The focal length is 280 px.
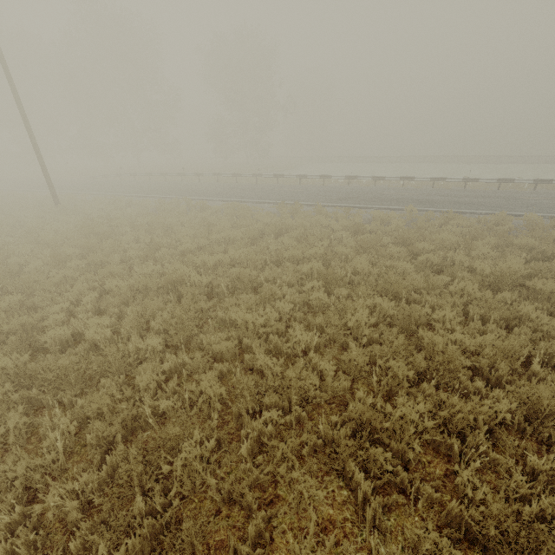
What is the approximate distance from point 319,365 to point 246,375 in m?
1.24

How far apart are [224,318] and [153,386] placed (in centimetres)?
221

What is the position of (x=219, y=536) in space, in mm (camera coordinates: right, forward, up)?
(-595, 2861, -2669)

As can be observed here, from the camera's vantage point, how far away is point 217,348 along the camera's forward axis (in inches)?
194

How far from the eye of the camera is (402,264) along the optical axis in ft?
25.8

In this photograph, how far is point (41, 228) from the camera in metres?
12.5

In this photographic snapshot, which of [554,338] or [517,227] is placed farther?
[517,227]

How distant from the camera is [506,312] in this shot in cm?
553

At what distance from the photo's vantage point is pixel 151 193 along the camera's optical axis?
20.5 m

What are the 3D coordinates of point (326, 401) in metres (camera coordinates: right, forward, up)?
(0.76, 4.30, -1.93)

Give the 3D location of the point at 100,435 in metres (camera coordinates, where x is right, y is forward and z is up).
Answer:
(-2.26, 3.53, -2.02)

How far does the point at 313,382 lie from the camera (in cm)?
397

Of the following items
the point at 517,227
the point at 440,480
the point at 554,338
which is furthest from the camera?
the point at 517,227

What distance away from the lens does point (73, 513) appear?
2832 mm

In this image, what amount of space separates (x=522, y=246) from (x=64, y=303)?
13467 mm

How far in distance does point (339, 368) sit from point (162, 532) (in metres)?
3.21

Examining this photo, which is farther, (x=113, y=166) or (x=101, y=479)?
(x=113, y=166)

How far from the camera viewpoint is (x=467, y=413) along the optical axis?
3.46m

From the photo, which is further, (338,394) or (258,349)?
(258,349)

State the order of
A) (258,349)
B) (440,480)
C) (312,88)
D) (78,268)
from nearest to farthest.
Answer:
(440,480)
(258,349)
(78,268)
(312,88)
